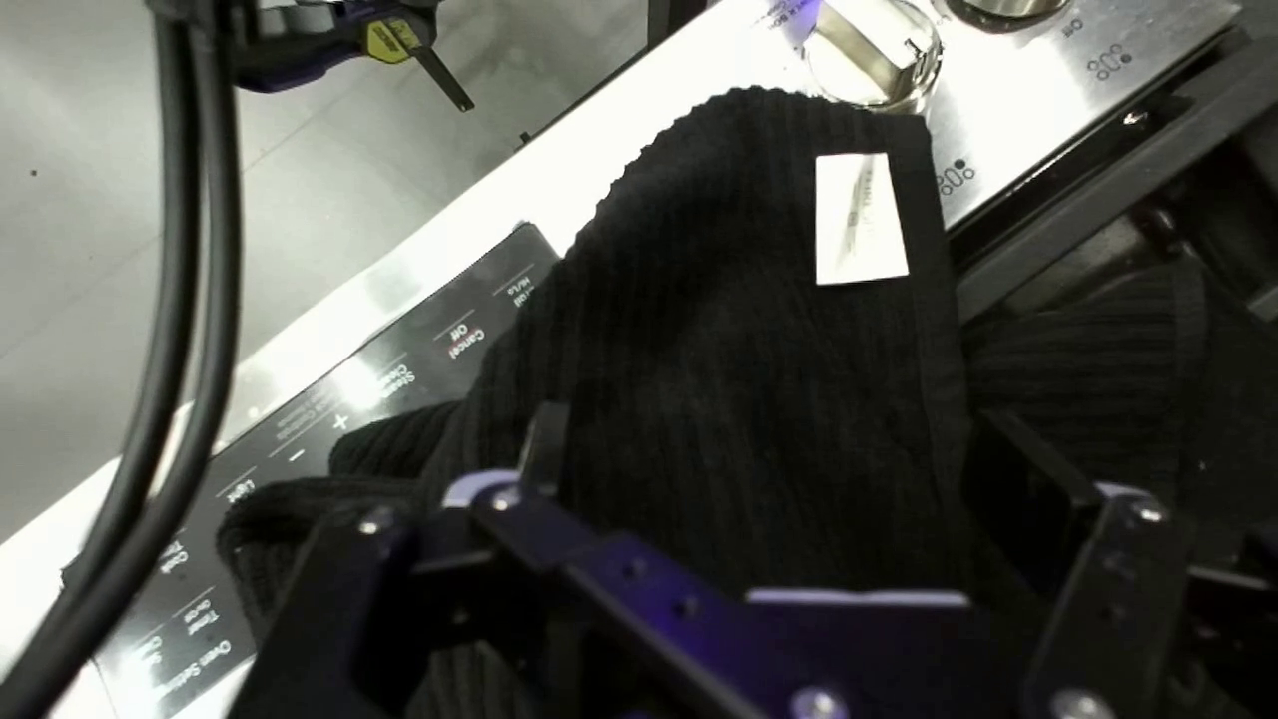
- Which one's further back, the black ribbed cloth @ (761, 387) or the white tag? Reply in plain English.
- The white tag, it's more distant.
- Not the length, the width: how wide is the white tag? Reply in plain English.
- Approximately 2.6 cm.
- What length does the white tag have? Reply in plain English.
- Roughly 4.0 cm at its longest.
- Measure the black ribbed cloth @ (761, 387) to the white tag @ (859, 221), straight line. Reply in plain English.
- My estimate is 6.9 cm.
